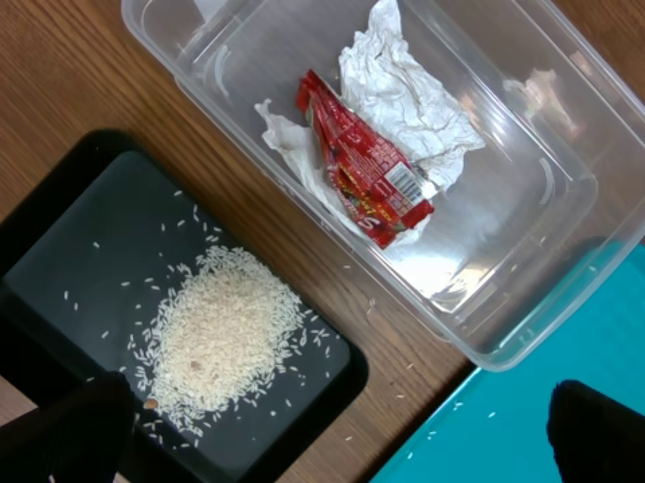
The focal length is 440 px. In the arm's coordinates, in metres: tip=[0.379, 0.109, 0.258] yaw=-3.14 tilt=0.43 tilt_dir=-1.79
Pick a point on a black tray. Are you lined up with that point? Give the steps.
Black tray: at (79, 242)
Going straight down, the gripper lands at: (308, 272)
Error right in the image ≈ -0.179 m
Error up in the image ≈ 0.023 m
Image right, in the arm's axes = (cos(yaw), sin(yaw)) = (cos(-3.14), sin(-3.14)) = (-1.000, -0.002)
Image up, in the arm's axes = (-sin(yaw), cos(yaw)) = (0.002, -1.000)
Move = error right × image right + error up × image up = -0.179 × (-1.000, -0.002) + 0.023 × (0.002, -1.000) = (0.179, -0.023) m
Goal = tip + move = (0.379, 0.109) + (0.179, -0.023) = (0.558, 0.086) m
Length of the move = √(0.179² + (-0.023)²) = 0.180 m
Lined up (within 0.02 m)? 0.180 ≥ 0.02, so no
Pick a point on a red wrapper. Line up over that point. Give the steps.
Red wrapper: at (375, 180)
Going straight down, the gripper lands at: (308, 272)
Error right in the image ≈ 0.046 m
Error up in the image ≈ 0.071 m
Image right, in the arm's axes = (cos(yaw), sin(yaw)) = (cos(-3.14), sin(-3.14)) = (-1.000, -0.002)
Image up, in the arm's axes = (-sin(yaw), cos(yaw)) = (0.002, -1.000)
Move = error right × image right + error up × image up = 0.046 × (-1.000, -0.002) + 0.071 × (0.002, -1.000) = (-0.046, -0.071) m
Goal = tip + move = (0.379, 0.109) + (-0.046, -0.071) = (0.333, 0.038) m
Length of the move = √((-0.046)² + (-0.071)²) = 0.085 m
Lined up before the move (within 0.02 m)? 0.085 ≥ 0.02, so no
